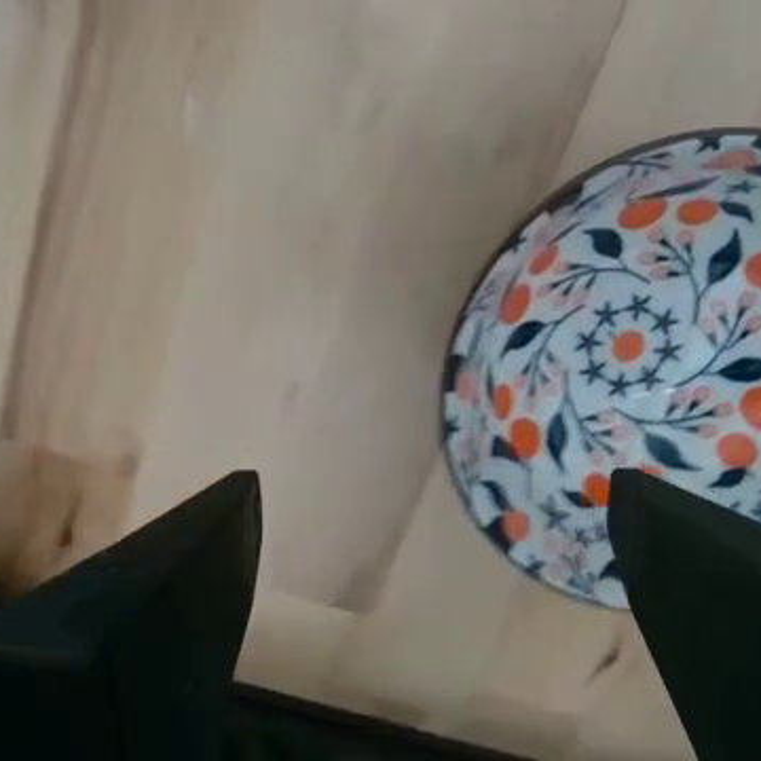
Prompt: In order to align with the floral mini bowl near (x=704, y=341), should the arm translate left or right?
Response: Right.

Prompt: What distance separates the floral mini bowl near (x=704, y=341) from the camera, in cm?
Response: 20.0 centimeters.

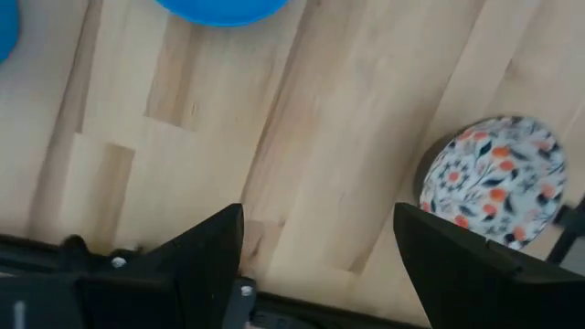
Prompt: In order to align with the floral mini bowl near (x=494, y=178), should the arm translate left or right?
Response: Right.

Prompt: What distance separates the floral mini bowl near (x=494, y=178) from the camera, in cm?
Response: 26.5 centimeters.

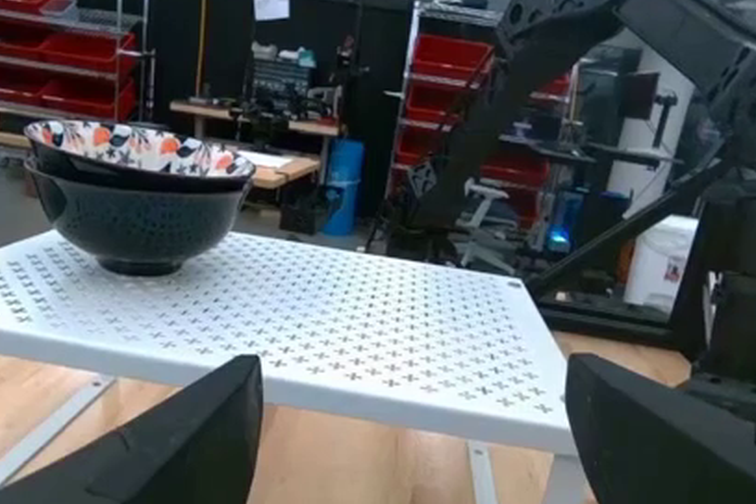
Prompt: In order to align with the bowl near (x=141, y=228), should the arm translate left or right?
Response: Left.

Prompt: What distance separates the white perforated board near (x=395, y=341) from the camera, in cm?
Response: 29.1 centimeters.

